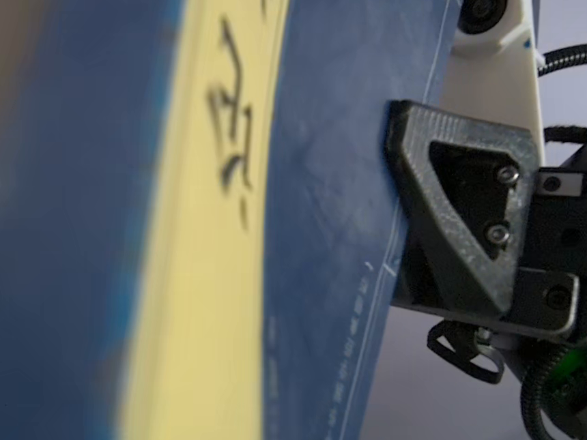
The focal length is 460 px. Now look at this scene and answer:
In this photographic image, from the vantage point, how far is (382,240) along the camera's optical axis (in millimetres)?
124

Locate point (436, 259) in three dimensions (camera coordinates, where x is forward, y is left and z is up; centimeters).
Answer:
(14.7, -4.4, -1.2)

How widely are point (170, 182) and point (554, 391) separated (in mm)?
289

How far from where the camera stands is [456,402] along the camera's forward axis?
0.686m

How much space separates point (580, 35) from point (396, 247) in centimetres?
61.2

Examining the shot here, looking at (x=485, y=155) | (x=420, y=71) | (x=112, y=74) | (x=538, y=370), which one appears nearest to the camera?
(x=112, y=74)

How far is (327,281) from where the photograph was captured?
0.315ft

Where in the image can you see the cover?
[65, 239]

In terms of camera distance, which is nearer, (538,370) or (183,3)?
(183,3)

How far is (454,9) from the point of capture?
0.164 m

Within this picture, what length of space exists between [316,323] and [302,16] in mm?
53

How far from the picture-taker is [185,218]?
0.161 ft

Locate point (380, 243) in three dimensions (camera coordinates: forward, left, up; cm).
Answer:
(12.3, -2.2, -0.6)

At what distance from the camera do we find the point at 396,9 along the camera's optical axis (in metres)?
0.118

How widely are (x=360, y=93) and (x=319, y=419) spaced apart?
0.214 feet

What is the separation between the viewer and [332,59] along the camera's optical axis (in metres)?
0.087

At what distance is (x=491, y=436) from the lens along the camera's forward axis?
685 millimetres
